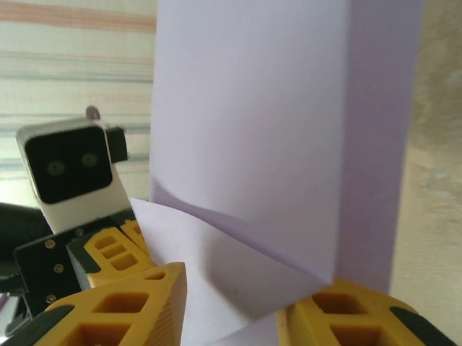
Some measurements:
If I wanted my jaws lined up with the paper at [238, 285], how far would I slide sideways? 0.002 m right
